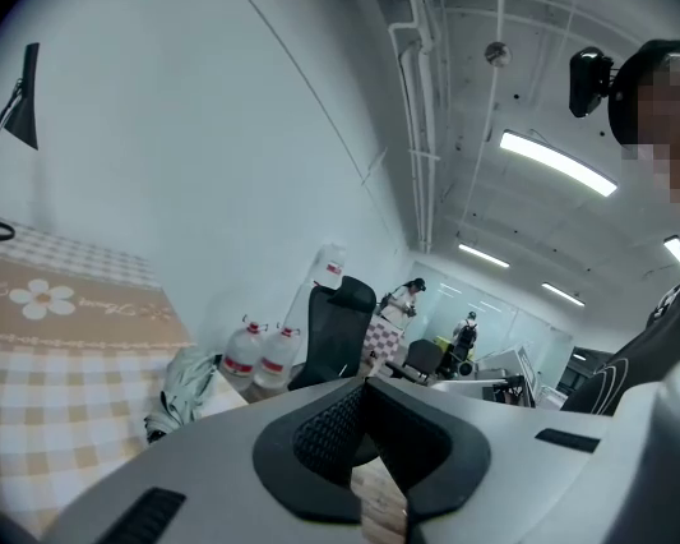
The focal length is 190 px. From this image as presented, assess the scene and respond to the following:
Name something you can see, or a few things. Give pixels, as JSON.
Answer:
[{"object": "umbrella", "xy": [186, 383]}]

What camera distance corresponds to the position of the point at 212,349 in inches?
50.57

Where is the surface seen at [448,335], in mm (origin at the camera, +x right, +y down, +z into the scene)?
(2788, 1644, 4340)

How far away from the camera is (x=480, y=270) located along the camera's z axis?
14.161ft

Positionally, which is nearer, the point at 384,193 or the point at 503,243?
the point at 384,193

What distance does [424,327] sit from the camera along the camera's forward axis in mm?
4637

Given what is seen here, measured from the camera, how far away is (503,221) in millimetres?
3321

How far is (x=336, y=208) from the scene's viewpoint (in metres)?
1.921

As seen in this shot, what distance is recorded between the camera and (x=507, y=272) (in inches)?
157.61

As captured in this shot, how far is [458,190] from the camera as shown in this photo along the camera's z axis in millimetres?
3402

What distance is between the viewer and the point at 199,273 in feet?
3.465

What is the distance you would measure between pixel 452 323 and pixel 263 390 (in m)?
4.663

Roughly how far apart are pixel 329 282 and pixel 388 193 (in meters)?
1.766

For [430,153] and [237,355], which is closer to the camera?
[237,355]

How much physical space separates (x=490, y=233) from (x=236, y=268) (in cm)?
493.0

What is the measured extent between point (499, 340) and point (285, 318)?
5145mm

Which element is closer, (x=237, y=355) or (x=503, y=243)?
(x=237, y=355)

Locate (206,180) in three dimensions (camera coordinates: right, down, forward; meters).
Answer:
(-0.727, -0.489, 0.895)
